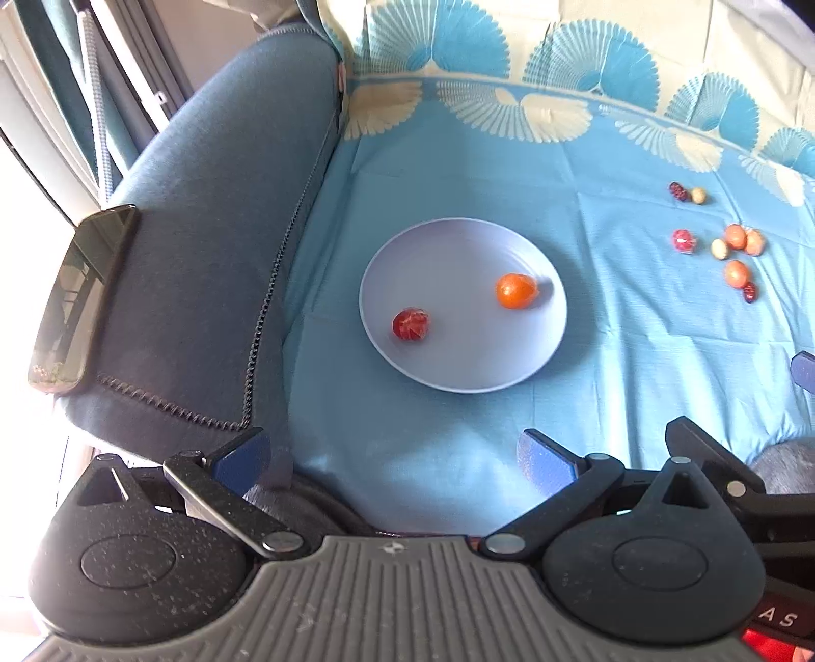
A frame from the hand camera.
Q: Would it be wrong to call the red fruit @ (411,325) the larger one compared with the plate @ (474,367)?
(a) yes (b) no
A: (a)
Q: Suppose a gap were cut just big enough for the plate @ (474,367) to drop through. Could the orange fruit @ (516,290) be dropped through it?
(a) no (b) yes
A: (b)
